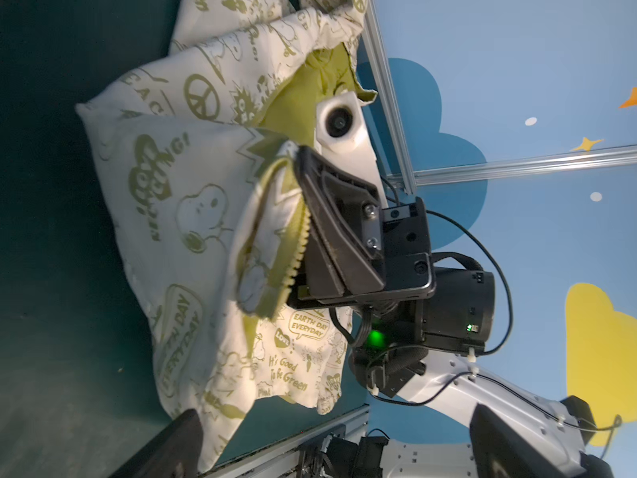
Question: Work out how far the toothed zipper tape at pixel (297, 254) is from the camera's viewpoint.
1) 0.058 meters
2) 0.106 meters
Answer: 2

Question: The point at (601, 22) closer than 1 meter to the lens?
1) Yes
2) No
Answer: 1

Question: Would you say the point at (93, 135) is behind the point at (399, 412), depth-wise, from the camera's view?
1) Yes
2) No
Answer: 2

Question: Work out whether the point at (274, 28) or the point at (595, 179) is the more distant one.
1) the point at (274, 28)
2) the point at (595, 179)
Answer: 2

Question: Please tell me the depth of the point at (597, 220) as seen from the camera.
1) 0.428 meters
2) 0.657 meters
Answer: 2

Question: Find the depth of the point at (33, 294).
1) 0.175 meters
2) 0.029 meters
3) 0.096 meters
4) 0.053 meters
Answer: 1

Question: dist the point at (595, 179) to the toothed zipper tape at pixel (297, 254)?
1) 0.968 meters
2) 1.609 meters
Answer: 1

